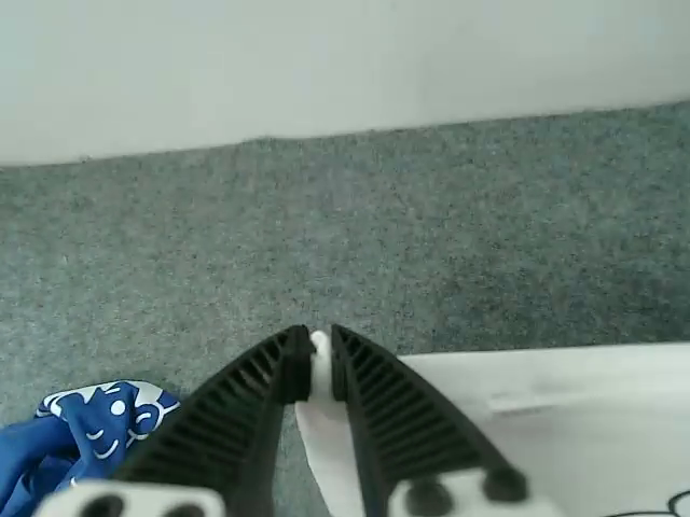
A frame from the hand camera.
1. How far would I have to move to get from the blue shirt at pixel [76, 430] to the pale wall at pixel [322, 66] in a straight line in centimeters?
About 32.8 centimetres
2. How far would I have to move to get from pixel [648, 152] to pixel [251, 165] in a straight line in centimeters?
About 36.7 centimetres
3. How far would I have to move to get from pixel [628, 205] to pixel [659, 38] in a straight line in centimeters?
About 14.2 centimetres
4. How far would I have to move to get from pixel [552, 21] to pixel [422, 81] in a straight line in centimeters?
About 11.1 centimetres
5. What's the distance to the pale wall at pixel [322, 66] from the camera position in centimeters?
About 40.9 centimetres
